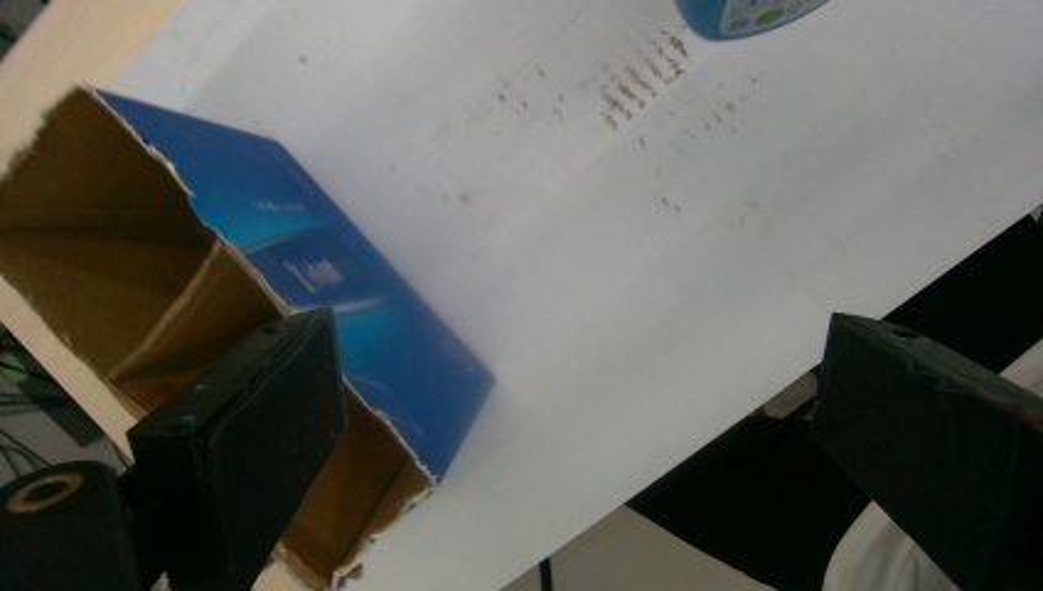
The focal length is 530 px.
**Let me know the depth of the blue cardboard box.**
approx. 35 cm

